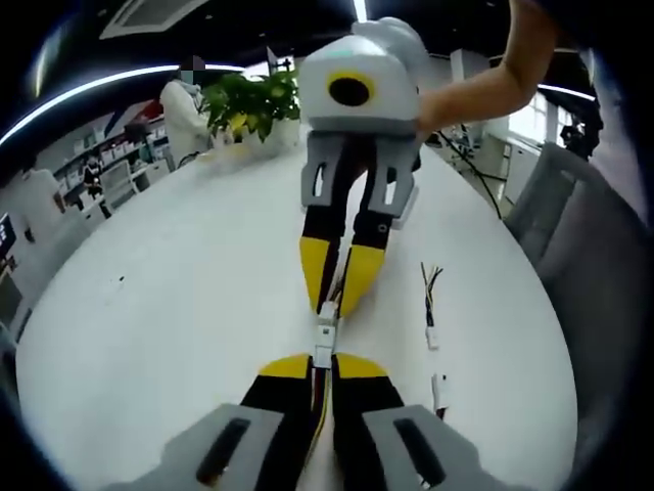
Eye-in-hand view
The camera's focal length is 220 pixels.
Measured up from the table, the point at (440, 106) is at one hundred fifty-three millimetres.
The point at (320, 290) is forty-three millimetres above the table.
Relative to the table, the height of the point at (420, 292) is zero millimetres.
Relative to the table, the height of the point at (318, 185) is ninety-three millimetres.
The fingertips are thirty millimetres off the table.
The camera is one hundred forty-eight millimetres above the table.
